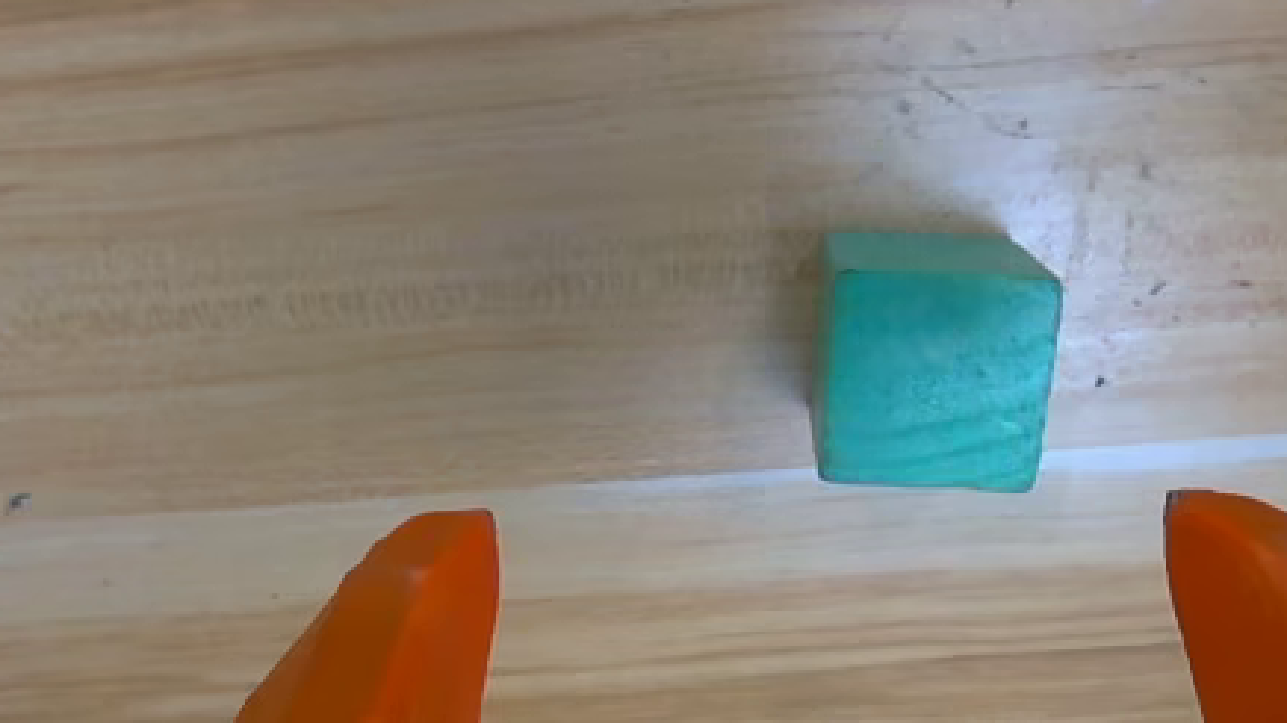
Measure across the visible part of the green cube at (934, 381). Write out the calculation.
Real size ≈ 4.9 cm
Endpoints: (928, 485), (943, 235)
Size in pixels = √((943 − 928)² + (485 − 235)²) = 250 px
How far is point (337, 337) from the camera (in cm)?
24.8
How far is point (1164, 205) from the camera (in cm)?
23.8
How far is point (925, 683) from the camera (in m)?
0.279
